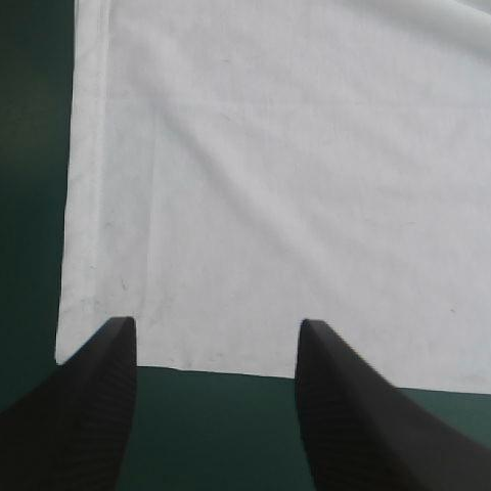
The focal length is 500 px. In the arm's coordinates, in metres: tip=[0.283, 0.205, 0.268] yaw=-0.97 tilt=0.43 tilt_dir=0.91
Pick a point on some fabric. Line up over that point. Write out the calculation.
Fabric: at (285, 163)
Where the gripper would land: (254, 291)
Gap right in the image: about 0.018 m
Gap up in the image: about 0.076 m
Image right, in the arm's axes = (cos(yaw), sin(yaw)) = (cos(-0.97), sin(-0.97)) = (0.565, -0.825)
Image up, in the arm's axes = (-sin(yaw), cos(yaw)) = (0.825, 0.565)
Move = gap right * image right + gap up * image up = 0.018 * (0.565, -0.825) + 0.076 * (0.825, 0.565) = (0.073, 0.028) m
New position = tip + move = (0.283, 0.205) + (0.073, 0.028) = (0.356, 0.233) m
Length of the move = sqrt(0.073^2 + 0.028^2) = 0.078 m
Lined up to begin with (within 0.02 m)? 0.078 >= 0.02, so no
